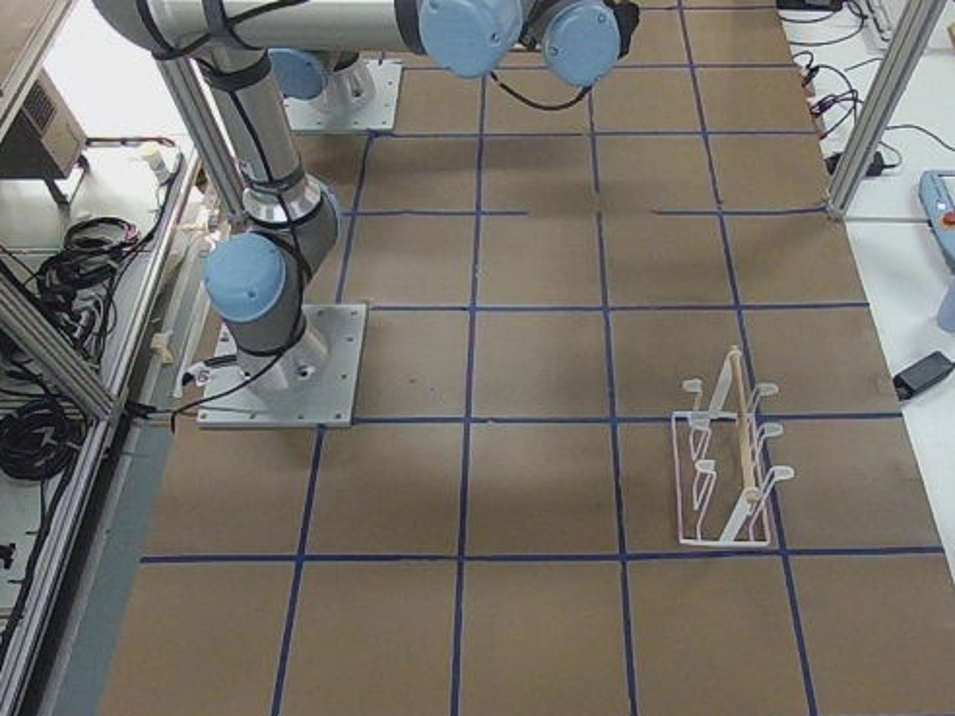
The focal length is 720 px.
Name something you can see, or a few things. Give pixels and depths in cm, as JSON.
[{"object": "aluminium frame post", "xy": [909, 43], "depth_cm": 110.6}, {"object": "white wire cup rack", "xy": [723, 480], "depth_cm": 111.8}, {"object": "black power adapter", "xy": [911, 379], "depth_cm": 128.5}]
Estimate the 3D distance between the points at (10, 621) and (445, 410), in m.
1.287
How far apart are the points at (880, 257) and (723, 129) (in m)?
0.436
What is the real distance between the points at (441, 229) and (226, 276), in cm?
49.1
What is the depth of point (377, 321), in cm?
129.0
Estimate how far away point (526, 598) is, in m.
1.035
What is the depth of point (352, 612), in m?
1.027
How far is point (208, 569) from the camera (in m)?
1.056
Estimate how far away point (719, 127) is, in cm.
155.9
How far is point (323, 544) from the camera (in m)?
1.078
